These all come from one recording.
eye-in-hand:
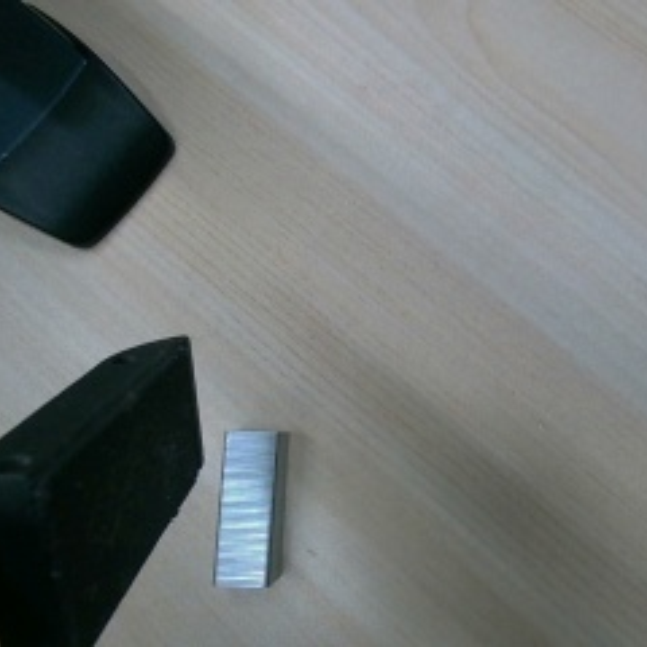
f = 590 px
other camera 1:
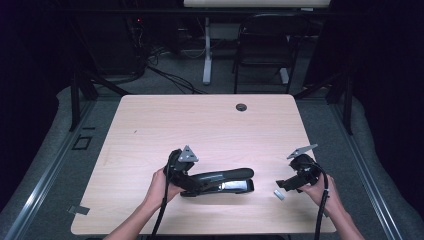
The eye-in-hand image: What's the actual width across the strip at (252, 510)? I'd estimate 14mm.
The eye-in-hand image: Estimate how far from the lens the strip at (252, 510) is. 131mm.
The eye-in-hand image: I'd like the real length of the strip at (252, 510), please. I'd say 34mm.
